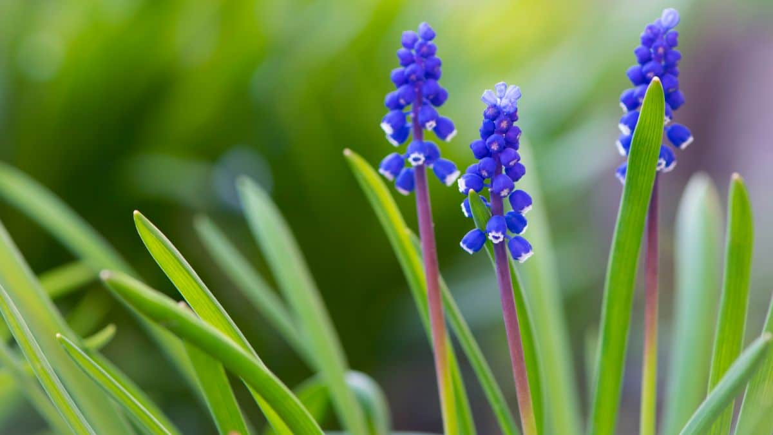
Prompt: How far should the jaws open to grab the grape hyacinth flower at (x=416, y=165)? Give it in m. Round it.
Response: 0.02 metres

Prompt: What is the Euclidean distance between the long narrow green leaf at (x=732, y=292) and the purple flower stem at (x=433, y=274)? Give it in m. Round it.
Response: 0.08 metres

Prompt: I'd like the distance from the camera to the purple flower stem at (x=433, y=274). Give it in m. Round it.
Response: 0.26 metres

